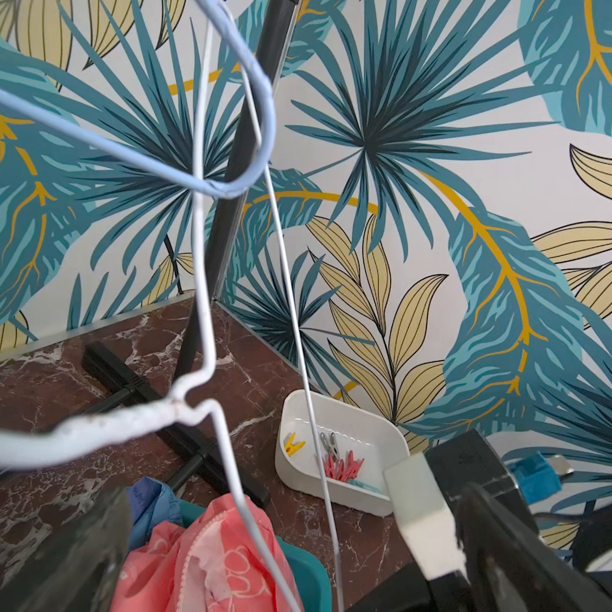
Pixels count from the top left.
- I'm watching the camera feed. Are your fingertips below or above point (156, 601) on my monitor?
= above
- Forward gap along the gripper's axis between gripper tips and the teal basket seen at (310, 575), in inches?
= 5.8
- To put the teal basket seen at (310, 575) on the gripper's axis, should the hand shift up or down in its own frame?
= down
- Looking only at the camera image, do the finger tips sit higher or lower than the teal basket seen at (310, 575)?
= higher
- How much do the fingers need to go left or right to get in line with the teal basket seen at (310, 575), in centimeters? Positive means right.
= +1.8
